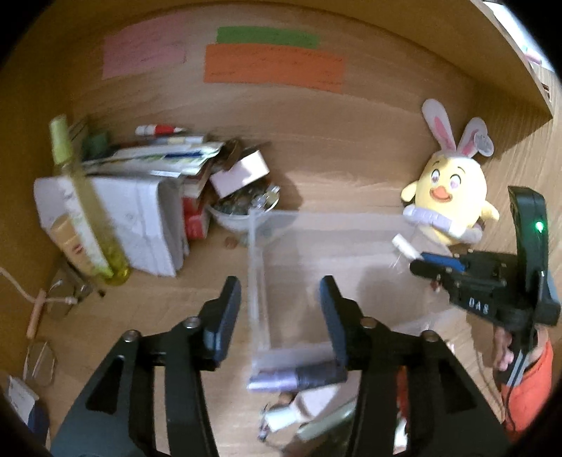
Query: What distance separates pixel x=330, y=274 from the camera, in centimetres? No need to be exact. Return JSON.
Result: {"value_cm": 28}
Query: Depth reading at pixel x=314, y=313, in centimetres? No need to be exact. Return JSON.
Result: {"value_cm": 23}
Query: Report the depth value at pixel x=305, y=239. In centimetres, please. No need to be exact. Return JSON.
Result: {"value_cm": 28}
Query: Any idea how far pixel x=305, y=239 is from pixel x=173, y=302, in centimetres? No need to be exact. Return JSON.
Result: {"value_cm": 18}
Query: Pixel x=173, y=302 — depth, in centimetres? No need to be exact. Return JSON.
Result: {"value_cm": 22}
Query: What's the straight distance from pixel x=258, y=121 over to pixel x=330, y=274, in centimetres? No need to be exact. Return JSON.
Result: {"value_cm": 24}
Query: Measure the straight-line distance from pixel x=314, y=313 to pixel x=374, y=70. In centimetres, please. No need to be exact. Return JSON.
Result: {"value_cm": 37}
